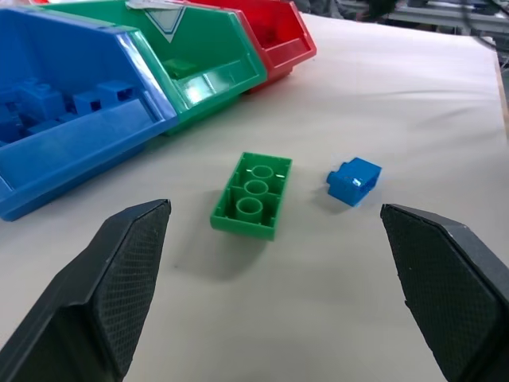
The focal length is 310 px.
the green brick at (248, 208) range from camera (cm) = 16
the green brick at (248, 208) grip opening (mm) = 31
